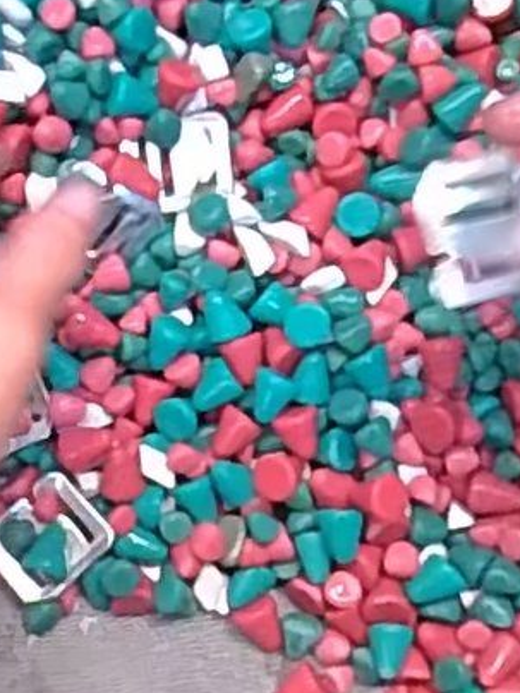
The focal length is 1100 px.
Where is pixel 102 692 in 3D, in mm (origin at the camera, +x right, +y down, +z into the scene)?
(-49, 108, 339)

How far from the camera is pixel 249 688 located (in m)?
0.347

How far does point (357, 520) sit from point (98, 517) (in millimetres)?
80

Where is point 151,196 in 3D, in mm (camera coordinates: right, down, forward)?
(-34, -47, 342)

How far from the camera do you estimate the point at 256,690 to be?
1.142 ft

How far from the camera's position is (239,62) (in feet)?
1.153

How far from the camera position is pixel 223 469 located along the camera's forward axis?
340 millimetres

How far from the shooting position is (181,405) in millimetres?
341

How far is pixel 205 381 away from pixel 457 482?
0.086 meters

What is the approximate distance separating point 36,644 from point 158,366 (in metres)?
0.095

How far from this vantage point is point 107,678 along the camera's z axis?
341mm

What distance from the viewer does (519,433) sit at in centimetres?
35.7

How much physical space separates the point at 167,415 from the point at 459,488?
95 mm

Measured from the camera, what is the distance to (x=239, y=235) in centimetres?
35.1

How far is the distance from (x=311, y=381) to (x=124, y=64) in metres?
0.115

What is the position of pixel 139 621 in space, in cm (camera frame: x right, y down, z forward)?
(-3.8, 8.8, 34.8)

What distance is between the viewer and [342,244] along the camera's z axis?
1.163ft
